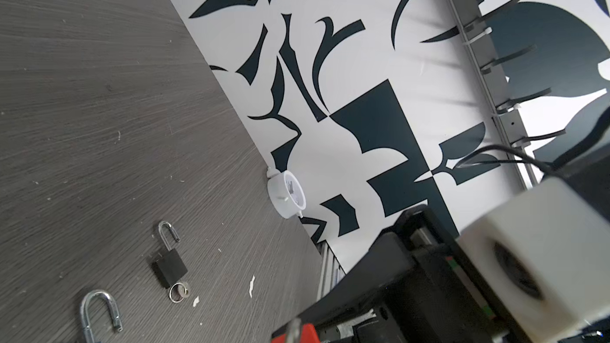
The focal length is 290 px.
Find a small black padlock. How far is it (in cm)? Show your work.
Pixel: (171, 268)
Endpoints: (160, 222), (174, 284)
Apparent size = √((174 − 160)² + (284 − 222)²) = 64 px
Physical size ≈ 6.5 cm
Distance = focal length × physical size ÷ apparent size = 290 × 6.5 ÷ 64 = 29.5 cm
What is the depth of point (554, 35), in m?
0.506
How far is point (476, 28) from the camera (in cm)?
50.7
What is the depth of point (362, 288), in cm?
14.2
